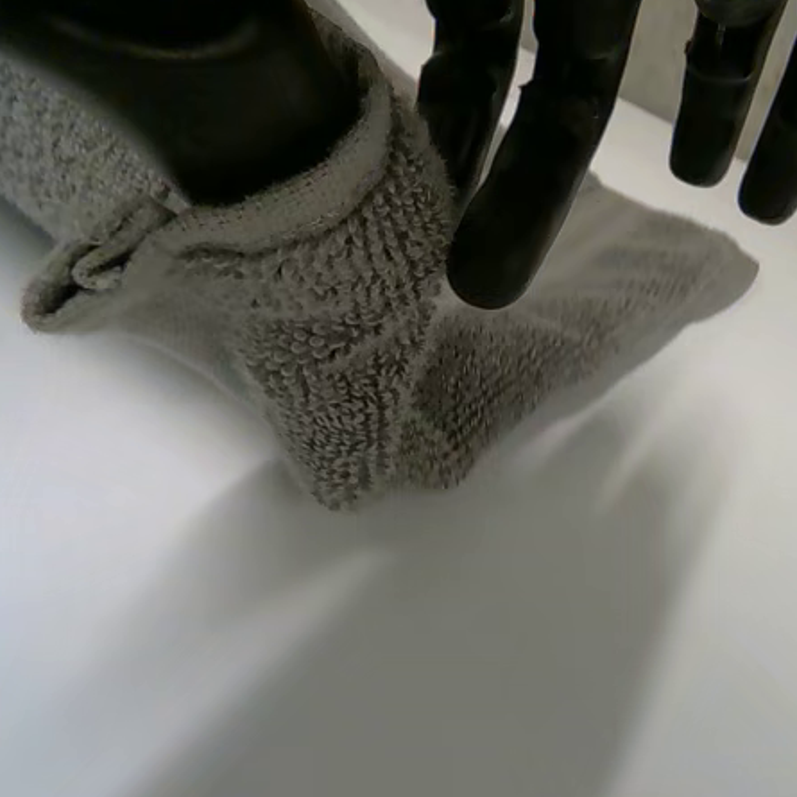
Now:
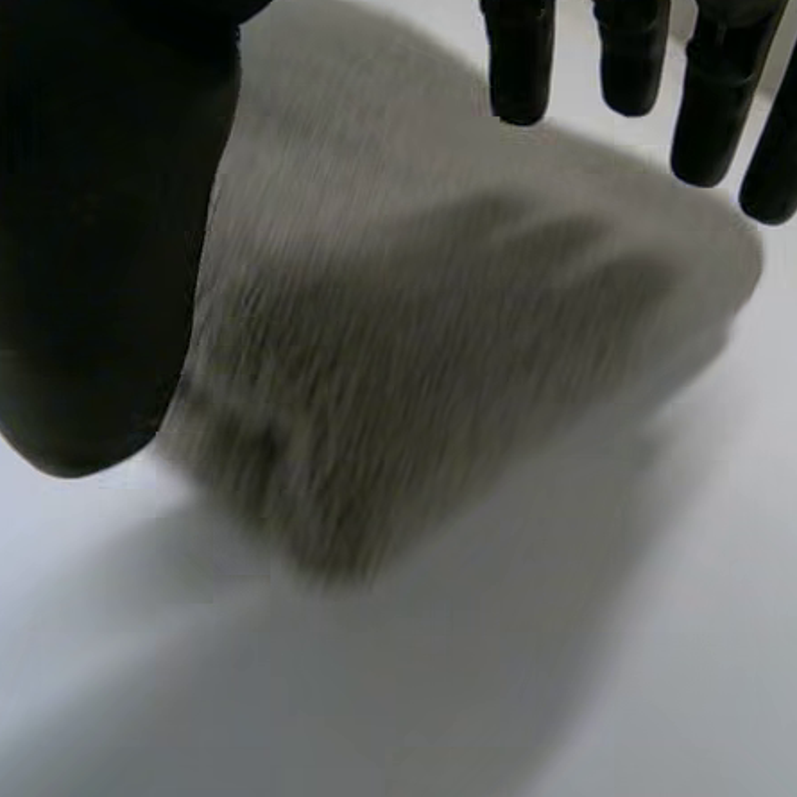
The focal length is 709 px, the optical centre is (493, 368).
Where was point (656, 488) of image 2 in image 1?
[518, 528]
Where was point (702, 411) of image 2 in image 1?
[570, 436]
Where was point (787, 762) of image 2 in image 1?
out of view
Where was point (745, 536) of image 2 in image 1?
[619, 568]
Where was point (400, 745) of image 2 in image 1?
out of view
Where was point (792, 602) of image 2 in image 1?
[672, 635]
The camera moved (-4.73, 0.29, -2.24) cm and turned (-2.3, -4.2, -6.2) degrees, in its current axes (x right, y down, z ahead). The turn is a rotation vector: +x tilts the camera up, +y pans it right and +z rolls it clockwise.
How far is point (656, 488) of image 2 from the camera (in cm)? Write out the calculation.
Same point in image 1: (518, 528)
Lens distortion: small
Without the rotation = (518, 528) rotated by (2.3, 4.2, 6.2) degrees = (554, 504)
Parallax in x = 554 - 656 = -102 px
Pixels from centre = 554 - 493 = 61 px
Depth = (focal length * move right - pixels from centre * move ahead) / parallax = (709 * (-4.73) - 61 * (-2.24)) / (-102) = (-3353.57 - (-136.64)) / (-102) = -3216.93 / (-102) = 31.5 cm
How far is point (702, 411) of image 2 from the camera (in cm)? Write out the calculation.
Same point in image 1: (570, 436)
Lens distortion: small
Without the rotation = (570, 436) rotated by (2.3, 4.2, 6.2) degrees = (616, 419)
Parallax in x = 616 - 702 = -86 px
Pixels from centre = 616 - 493 = 123 px
Depth = (focal length * move right - pixels from centre * move ahead) / parallax = (709 * (-4.73) - 123 * (-2.24)) / (-86) = (-3353.57 - (-275.52)) / (-86) = -3078.05 / (-86) = 35.8 cm
